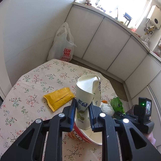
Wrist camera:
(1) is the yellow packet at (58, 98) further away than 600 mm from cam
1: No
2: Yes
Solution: 1
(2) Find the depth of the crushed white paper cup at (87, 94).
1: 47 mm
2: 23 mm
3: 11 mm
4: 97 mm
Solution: 4
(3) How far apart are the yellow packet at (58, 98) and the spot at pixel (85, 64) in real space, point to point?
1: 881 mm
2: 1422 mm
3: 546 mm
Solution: 1
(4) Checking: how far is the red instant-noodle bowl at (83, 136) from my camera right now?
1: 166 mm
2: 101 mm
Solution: 1
